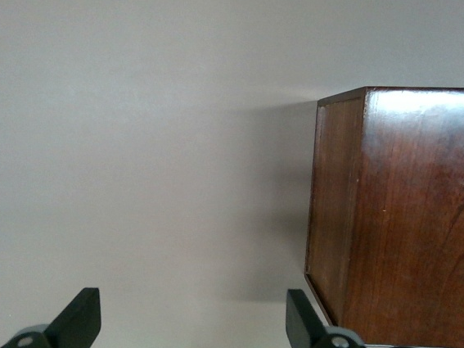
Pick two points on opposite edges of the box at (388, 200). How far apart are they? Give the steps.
True span ≈ 33.8 cm
Edge pixels: (388, 88), (388, 343)
Span in the image = 343 - 88 = 255 px
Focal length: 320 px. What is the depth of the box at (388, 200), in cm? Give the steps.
Depth = focal length * true span / span in the image = 320 * 33.8 / 255 = 42.4 cm
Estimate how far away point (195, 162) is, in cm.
61.3
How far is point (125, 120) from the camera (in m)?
0.605
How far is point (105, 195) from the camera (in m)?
0.633
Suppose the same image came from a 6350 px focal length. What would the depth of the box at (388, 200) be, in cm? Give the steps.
Depth = focal length * true span / span in the image = 6350 * 33.8 / 255 = 841.7 cm
